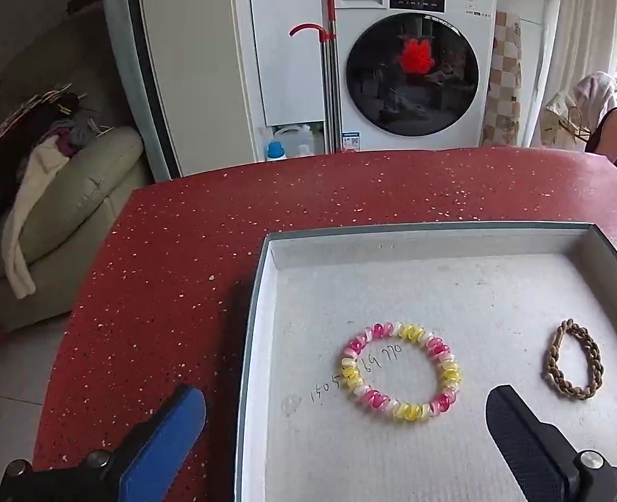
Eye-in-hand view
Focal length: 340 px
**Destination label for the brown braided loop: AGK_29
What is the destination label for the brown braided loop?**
AGK_29

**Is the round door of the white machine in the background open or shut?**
The round door is shut.

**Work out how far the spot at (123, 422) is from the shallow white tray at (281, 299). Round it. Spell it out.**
fifteen centimetres

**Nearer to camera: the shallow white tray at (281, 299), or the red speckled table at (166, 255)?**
the shallow white tray

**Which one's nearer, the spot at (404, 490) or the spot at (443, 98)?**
the spot at (404, 490)

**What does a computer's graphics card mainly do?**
It processes and produces the images shown on the screen.

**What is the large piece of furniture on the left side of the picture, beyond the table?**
A greenish-grey sofa or armchair

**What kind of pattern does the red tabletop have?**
It is covered in small, light-coloured speckles.

